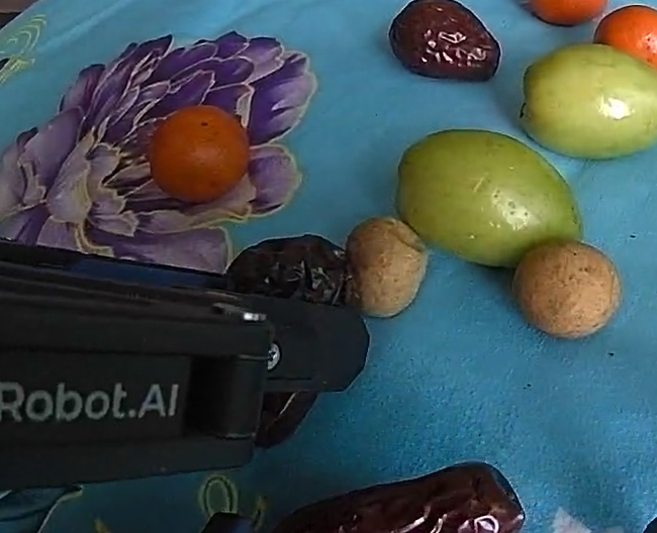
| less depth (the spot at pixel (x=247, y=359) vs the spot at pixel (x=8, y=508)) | the spot at pixel (x=247, y=359) |
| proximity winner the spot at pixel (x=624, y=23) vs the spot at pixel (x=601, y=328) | the spot at pixel (x=601, y=328) |
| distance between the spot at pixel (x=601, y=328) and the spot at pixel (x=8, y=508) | 172 millimetres |
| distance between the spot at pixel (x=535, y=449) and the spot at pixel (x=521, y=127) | 119 millimetres |
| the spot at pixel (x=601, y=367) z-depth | 140 millimetres |
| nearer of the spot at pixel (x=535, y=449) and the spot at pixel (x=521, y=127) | the spot at pixel (x=535, y=449) |
